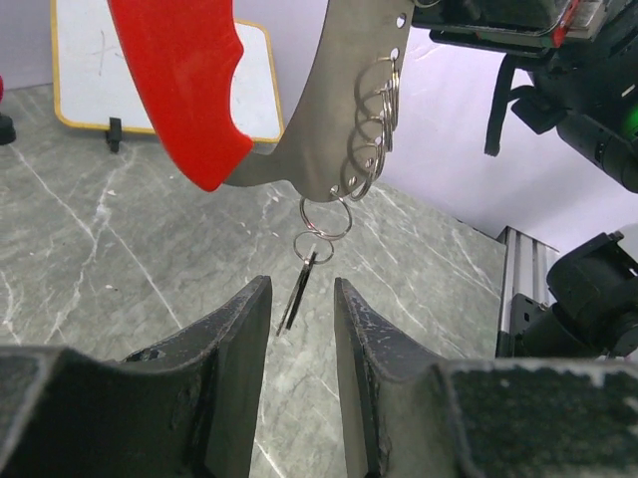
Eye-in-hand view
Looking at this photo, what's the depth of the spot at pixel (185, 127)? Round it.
Seen from the camera, the spot at pixel (185, 127) lies at a depth of 10 cm.
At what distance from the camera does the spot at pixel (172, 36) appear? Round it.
The spot at pixel (172, 36) sits 9 cm from the camera.
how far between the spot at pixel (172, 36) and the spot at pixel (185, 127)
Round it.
Between the spot at pixel (172, 36) and the spot at pixel (185, 127), the distance is 2 cm.
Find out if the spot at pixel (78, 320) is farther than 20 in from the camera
No.
